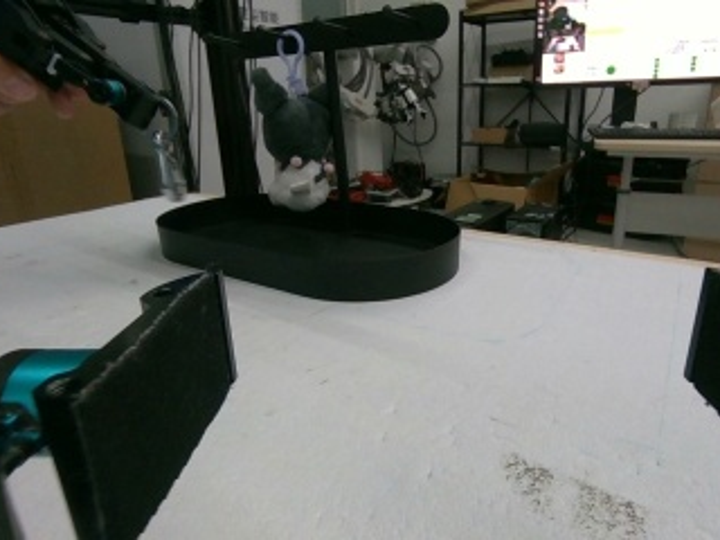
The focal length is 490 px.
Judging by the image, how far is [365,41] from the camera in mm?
401

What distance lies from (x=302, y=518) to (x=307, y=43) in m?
0.39

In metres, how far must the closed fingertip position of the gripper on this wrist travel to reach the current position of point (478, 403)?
0.13

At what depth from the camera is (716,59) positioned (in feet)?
4.40

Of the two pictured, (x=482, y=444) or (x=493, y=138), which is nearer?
(x=482, y=444)

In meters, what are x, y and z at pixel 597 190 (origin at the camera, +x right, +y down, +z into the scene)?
(1.301, -0.439, 2.566)

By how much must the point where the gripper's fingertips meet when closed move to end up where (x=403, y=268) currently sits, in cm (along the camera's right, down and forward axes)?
(1.1, -0.7, 22.0)

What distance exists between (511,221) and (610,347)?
1.44 m

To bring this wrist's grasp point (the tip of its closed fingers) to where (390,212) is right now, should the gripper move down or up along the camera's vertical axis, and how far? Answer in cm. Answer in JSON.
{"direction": "up", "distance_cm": 6.2}

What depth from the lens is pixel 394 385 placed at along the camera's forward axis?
0.24m

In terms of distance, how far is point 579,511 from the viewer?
0.522ft

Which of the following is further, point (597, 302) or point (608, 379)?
point (597, 302)

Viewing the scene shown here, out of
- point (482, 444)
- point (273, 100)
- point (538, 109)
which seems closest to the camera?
point (482, 444)

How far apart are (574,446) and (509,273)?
19.9cm

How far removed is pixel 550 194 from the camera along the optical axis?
102.74 inches

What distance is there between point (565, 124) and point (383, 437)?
2840 mm

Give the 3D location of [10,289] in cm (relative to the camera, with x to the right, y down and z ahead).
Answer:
(-26.6, 1.5, 39.9)

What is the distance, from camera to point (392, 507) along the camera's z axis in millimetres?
169

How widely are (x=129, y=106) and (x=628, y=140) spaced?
129.5 cm

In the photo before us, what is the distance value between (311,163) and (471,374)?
0.28m

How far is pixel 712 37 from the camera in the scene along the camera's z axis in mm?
1328

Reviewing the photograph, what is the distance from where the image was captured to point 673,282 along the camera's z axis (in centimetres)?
33.9

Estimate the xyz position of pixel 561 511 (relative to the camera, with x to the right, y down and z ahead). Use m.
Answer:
(0.068, 0.082, 0.160)

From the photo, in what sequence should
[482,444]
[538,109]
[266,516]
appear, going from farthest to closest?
[538,109] → [482,444] → [266,516]

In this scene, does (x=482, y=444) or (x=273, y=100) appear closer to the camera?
(x=482, y=444)

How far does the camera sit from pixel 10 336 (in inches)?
12.52

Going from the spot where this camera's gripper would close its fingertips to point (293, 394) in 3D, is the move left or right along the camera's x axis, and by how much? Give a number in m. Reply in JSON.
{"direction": "left", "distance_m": 0.051}
